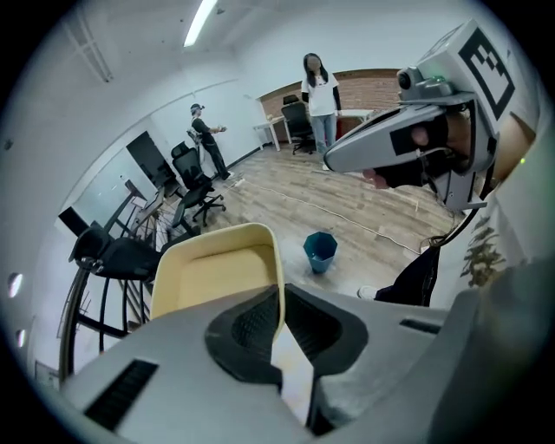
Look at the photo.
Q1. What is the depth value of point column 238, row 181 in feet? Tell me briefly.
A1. Roughly 8.4 ft.

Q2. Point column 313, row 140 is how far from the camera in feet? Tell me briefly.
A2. Close to 9.4 ft.

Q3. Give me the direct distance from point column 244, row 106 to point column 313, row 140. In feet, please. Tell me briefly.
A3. About 6.8 ft apart.

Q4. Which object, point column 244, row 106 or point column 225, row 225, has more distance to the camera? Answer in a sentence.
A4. It's point column 244, row 106.

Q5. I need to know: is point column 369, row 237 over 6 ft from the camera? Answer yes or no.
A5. no

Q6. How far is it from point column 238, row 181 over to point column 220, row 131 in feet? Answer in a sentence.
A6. The distance is about 3.6 ft.

